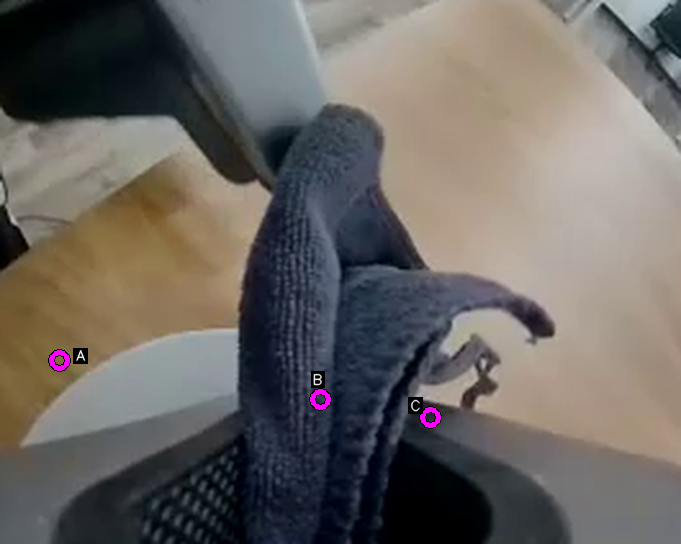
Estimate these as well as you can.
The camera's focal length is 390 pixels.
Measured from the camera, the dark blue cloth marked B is 8.0cm away.
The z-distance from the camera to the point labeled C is 9.3cm.
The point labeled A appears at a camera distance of 12.0cm.
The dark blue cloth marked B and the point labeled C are 3.0cm apart.
